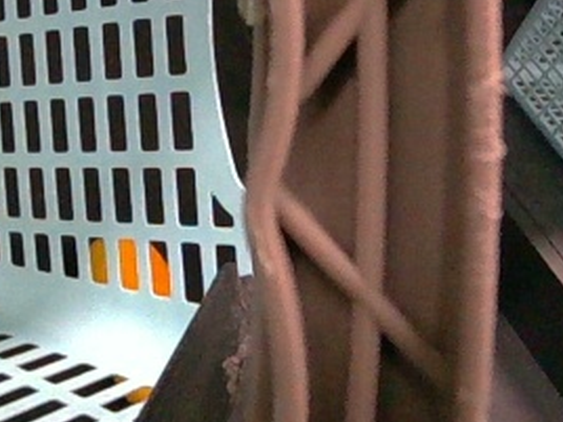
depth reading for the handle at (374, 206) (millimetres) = 67
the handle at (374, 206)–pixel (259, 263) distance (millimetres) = 10
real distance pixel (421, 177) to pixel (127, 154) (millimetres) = 236
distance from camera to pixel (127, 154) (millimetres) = 295
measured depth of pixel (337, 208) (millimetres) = 68
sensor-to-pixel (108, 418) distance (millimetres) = 276
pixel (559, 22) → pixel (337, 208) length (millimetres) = 1154
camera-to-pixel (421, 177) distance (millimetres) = 69
